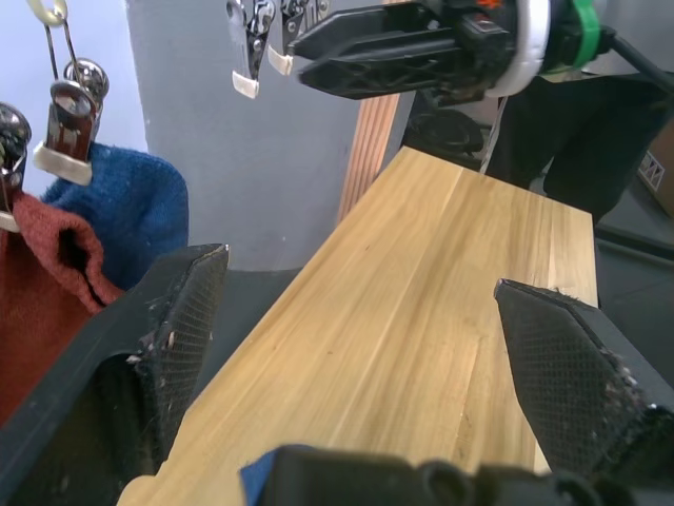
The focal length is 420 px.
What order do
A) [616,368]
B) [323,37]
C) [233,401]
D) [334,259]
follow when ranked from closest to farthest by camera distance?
[616,368]
[323,37]
[233,401]
[334,259]

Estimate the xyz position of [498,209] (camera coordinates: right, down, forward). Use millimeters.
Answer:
(215, -57, 551)

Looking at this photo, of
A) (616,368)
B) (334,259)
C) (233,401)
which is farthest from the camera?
(334,259)

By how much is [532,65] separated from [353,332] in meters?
0.231

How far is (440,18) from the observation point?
0.639ft

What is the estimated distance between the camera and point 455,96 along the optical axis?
0.192 meters

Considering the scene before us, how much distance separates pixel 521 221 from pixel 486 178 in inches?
4.46

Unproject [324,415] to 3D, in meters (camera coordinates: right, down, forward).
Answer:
(-0.008, 0.113, 0.287)

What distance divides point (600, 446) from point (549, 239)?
50.3 cm

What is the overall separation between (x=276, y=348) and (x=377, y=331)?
3.47 inches

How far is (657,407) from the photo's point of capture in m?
0.061

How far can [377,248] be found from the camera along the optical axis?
17.40 inches

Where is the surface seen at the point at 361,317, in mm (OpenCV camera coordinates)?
(22, 57, 362)

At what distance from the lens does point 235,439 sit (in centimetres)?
25.8

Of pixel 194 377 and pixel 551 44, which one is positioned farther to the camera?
pixel 551 44

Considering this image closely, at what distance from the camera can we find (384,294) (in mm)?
391

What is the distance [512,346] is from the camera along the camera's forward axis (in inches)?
3.91

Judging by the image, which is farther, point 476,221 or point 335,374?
point 476,221

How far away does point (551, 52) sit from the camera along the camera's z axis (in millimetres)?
203

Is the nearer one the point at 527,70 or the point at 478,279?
the point at 527,70

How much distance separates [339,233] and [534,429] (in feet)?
1.208

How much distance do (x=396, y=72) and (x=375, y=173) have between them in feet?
1.418

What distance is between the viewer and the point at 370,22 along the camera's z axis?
0.201 metres
